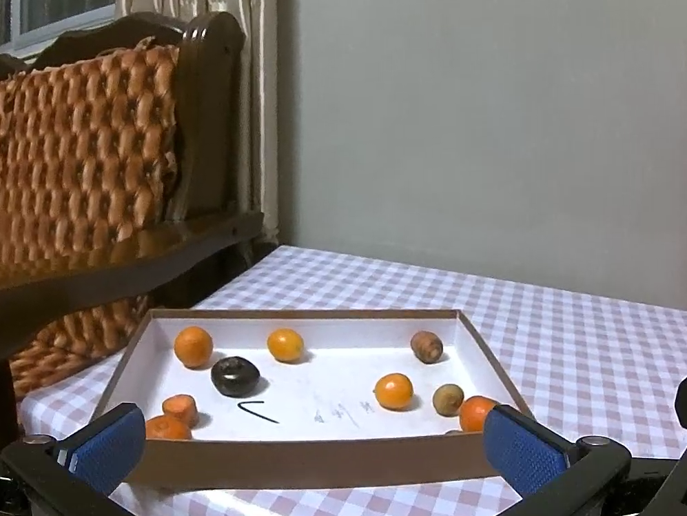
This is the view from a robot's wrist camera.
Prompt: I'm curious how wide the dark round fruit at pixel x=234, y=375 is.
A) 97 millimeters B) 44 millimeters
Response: B)

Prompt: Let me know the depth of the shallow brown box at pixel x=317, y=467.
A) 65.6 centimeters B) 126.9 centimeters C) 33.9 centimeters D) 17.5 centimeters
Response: C)

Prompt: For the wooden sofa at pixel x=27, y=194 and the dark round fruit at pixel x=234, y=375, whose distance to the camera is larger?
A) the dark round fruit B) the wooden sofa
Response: B)

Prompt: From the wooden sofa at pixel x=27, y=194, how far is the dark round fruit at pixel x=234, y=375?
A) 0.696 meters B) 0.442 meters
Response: A)

